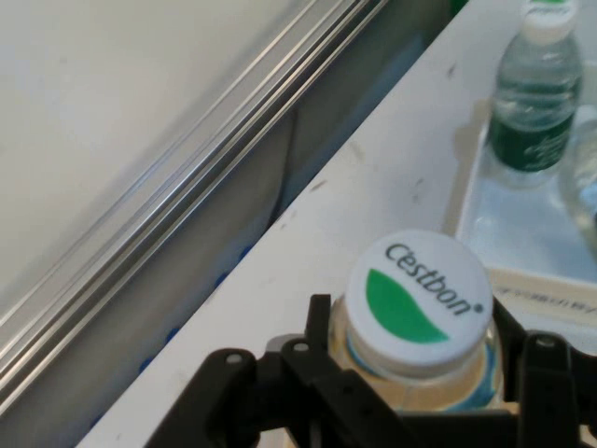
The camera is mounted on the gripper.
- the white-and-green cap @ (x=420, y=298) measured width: 36 millimetres
